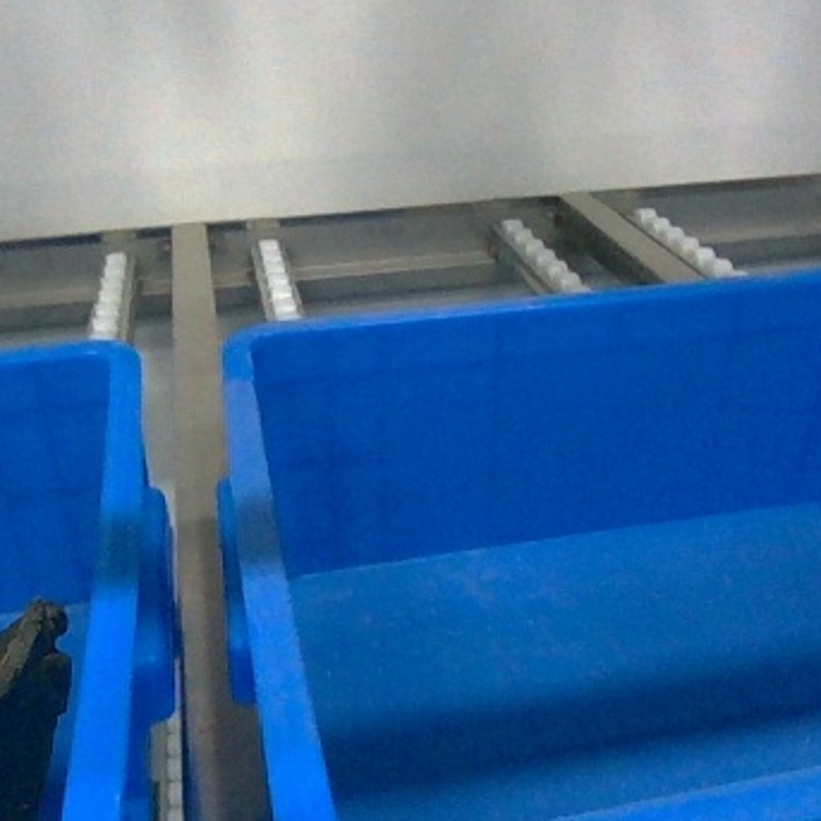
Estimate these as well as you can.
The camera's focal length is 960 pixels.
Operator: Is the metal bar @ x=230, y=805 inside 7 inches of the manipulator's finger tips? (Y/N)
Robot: N.
